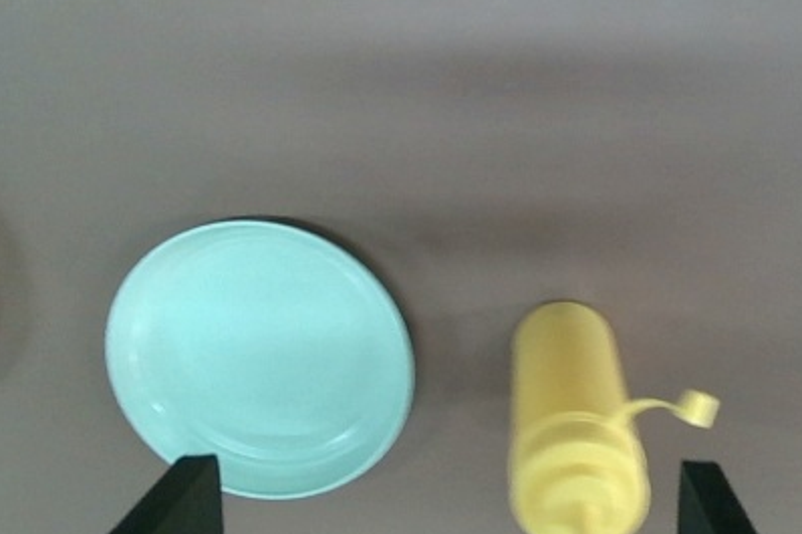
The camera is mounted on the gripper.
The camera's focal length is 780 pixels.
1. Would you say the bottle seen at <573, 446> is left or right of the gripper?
Right.
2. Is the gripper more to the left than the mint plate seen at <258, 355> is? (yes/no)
No.
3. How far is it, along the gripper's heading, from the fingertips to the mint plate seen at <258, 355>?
350 mm.
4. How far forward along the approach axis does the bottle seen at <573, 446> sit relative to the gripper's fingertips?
182 mm.
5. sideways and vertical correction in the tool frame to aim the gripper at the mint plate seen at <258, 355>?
Left: 153 mm and down: 87 mm.
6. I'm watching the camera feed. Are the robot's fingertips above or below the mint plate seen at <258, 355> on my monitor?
Below.
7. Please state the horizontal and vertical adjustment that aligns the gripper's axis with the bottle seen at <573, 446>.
Right: 42 mm and down: 75 mm.
